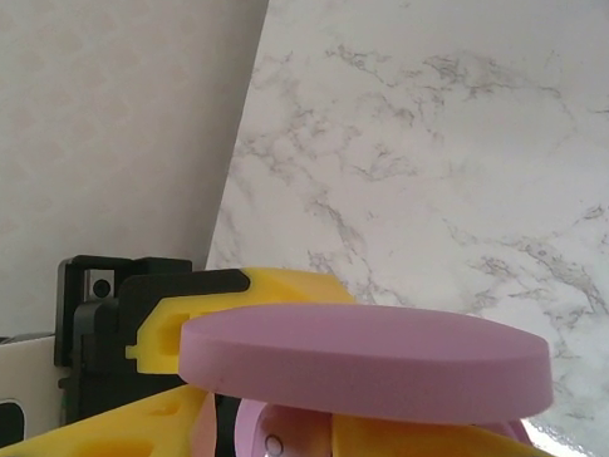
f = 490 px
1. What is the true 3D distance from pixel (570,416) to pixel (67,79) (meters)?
approximately 0.608 m
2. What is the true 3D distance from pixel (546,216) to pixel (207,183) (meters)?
approximately 0.504 m
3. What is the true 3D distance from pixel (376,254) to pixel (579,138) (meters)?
approximately 0.202 m
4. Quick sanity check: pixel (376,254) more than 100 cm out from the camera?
no
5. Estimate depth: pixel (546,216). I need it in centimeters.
approximately 37.5 cm
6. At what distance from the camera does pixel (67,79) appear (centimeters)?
approximately 57.4 cm
